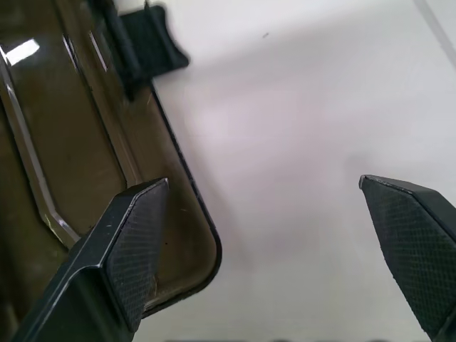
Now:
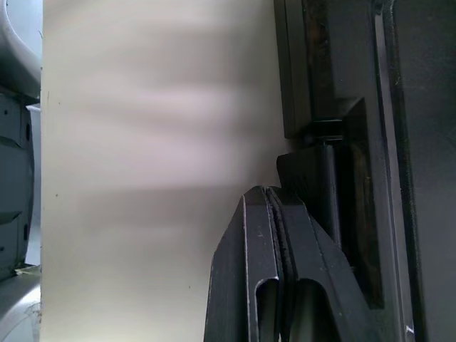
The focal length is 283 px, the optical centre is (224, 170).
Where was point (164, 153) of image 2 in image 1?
out of view
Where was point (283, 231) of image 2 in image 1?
on the gripper
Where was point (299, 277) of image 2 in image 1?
on the gripper
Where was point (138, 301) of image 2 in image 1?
out of view
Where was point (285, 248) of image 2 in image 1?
on the gripper
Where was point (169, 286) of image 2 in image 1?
out of view
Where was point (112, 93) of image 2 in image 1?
out of view
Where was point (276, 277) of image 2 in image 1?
on the gripper
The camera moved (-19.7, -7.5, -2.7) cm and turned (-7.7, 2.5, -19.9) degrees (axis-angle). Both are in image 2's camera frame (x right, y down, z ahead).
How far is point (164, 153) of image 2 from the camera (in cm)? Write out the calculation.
Same point in image 1: out of view, so can't triangulate
Depth by eye ≈ 10.3 cm
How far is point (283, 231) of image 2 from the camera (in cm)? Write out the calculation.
Same point in image 1: it moves with the camera, so can't triangulate
Depth by eye ≈ 6.8 cm
